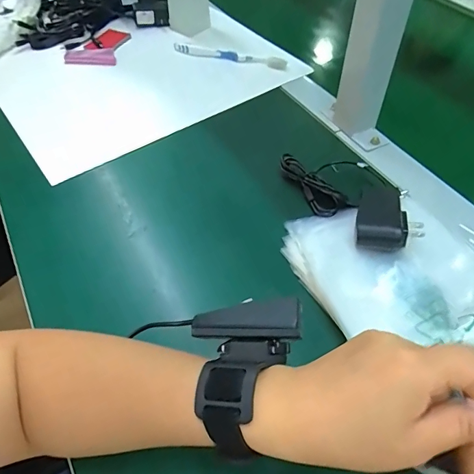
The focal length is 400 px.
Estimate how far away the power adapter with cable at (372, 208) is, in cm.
43.1
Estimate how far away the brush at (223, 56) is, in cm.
64.9
